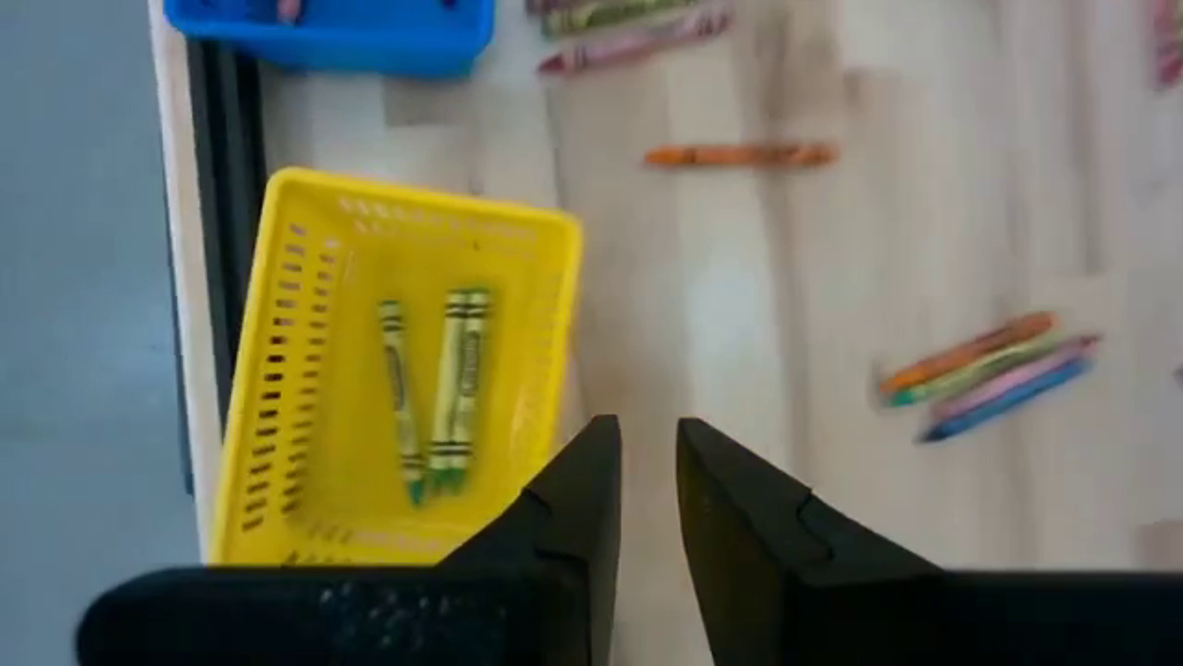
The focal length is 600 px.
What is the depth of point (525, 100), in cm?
27.5
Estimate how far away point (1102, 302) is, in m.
0.301
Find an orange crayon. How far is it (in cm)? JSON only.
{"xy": [1032, 324], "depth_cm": 29.4}
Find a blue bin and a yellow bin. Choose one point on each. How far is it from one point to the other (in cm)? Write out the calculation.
Blue bin: pixel (409, 37), depth ≈ 21.6 cm
Yellow bin: pixel (366, 243), depth ≈ 26.0 cm
Gap in the image plane ≈ 7.5 cm
Depth gap = 26.0 - 21.6 = 4.4 cm
Distance = √(gap in the image plane² + depth gap²) = √(7.5² + 4.4²) = 8.7 cm
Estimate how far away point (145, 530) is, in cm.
93.0
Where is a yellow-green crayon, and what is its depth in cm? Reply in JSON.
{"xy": [389, 311], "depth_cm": 25.8}
